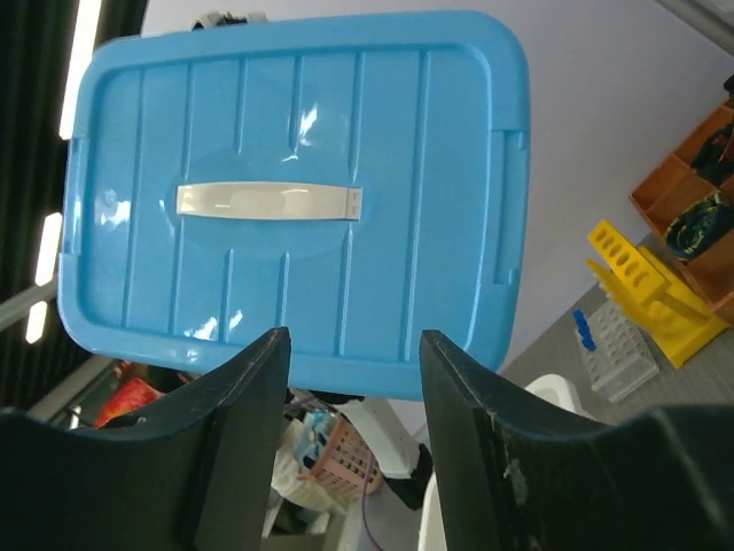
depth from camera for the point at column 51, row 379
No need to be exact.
around 339 centimeters

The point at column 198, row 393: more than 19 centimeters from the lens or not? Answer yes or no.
no

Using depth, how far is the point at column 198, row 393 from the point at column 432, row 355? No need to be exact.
around 6 centimeters

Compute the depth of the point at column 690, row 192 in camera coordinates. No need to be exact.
around 64 centimeters

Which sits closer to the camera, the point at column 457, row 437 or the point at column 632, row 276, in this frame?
the point at column 457, row 437

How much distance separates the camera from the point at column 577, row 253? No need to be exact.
around 84 centimeters

